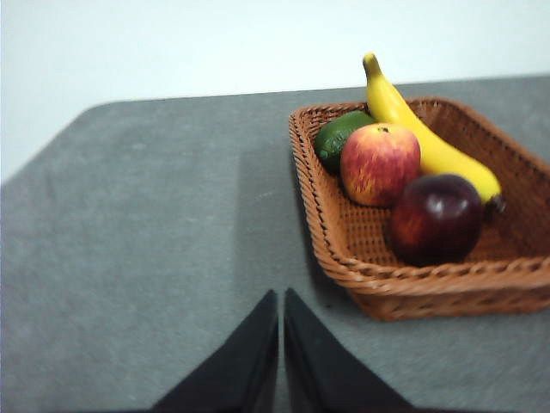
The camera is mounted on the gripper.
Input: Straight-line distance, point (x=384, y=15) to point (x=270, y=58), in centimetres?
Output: 20.2
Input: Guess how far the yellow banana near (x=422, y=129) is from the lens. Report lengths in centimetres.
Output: 38.6
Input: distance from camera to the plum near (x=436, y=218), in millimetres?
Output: 258
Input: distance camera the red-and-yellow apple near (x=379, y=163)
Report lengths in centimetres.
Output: 32.3
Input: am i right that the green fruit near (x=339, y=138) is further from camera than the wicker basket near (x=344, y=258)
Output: yes
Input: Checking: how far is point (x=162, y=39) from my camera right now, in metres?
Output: 0.640
